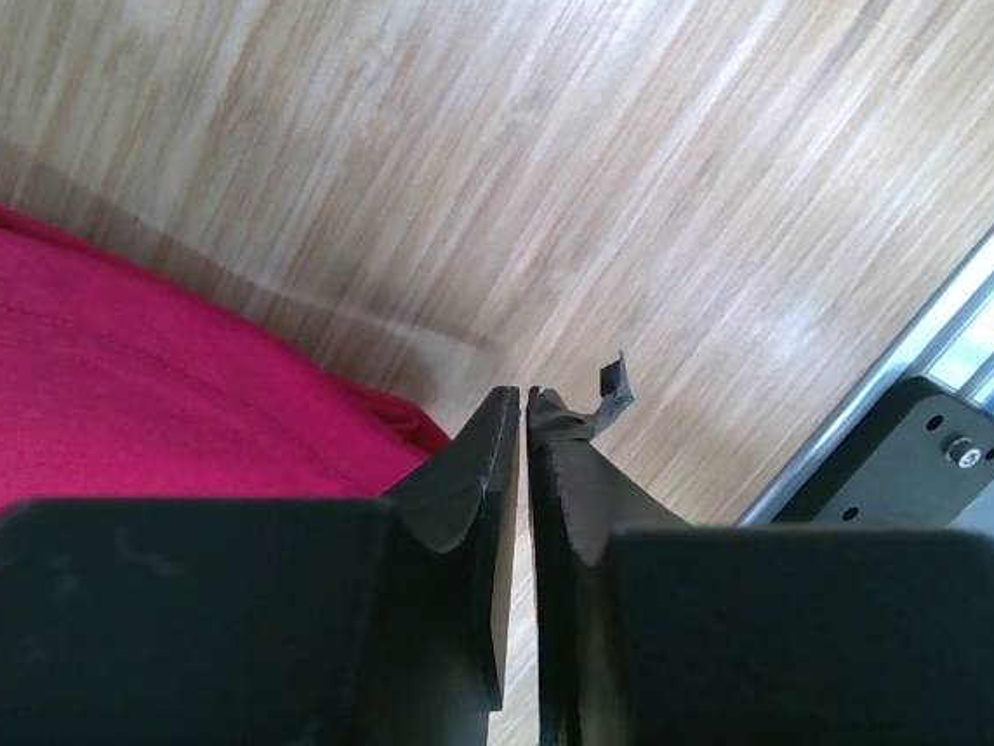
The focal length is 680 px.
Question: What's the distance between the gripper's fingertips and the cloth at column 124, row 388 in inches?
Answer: 3.2 inches.

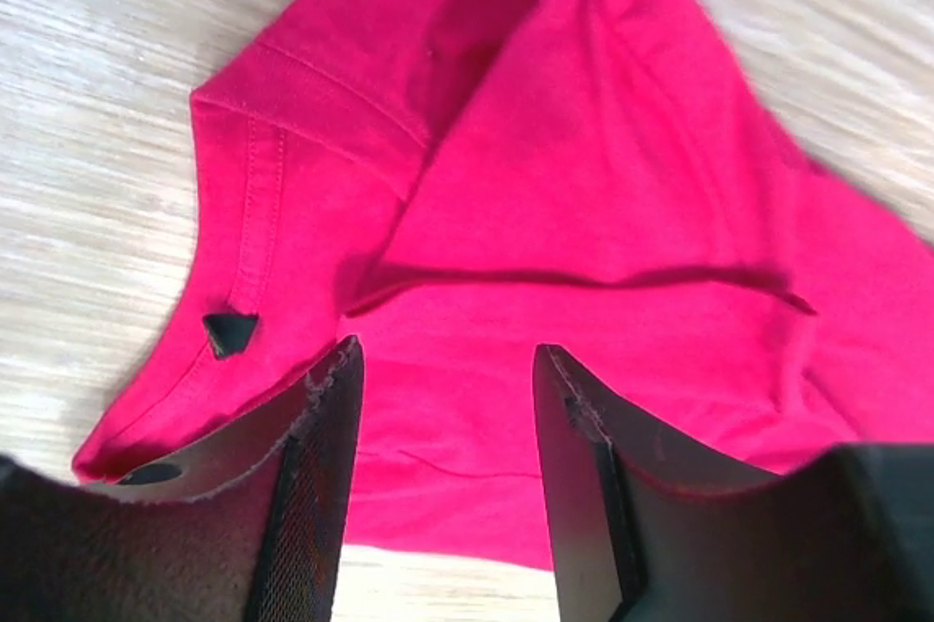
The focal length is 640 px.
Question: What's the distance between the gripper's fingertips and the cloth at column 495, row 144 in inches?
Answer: 2.6 inches.

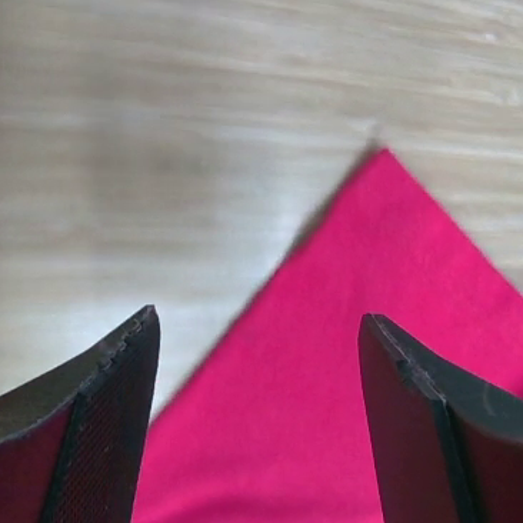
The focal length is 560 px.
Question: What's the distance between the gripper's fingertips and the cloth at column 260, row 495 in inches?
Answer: 4.4 inches.

